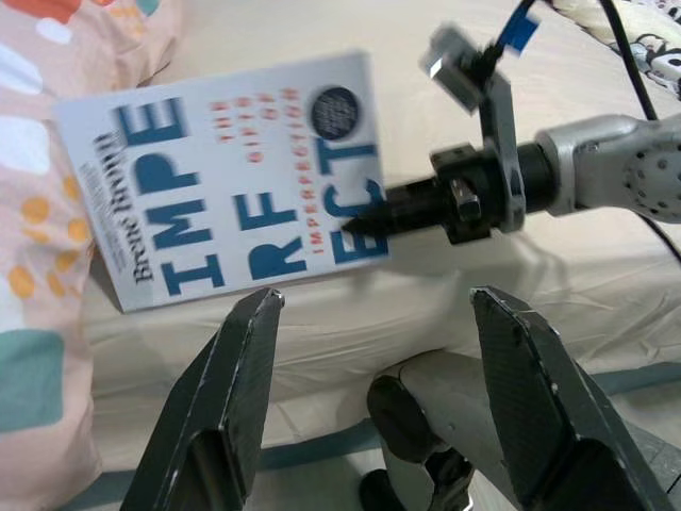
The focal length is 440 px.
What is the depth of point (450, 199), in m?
0.280
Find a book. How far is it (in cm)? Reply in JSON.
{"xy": [223, 183], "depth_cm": 28.4}
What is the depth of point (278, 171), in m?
0.288
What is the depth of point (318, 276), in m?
0.313
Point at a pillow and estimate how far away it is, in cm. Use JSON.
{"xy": [65, 48], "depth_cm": 31.4}
